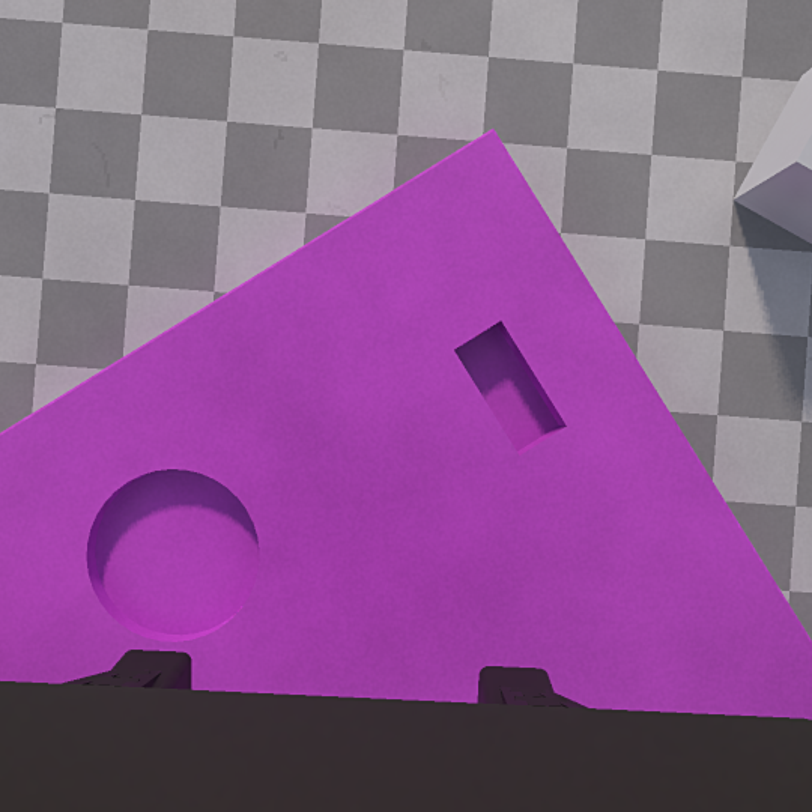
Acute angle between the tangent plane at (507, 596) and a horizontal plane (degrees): 0 deg
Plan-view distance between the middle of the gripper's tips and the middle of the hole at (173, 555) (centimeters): 3 cm
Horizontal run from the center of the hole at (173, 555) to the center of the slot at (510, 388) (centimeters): 7 cm
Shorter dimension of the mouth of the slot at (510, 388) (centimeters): 1 cm
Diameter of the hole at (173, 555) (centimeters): 3 cm
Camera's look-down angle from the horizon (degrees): 89 deg
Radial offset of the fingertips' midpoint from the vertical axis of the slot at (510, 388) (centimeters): 5 cm
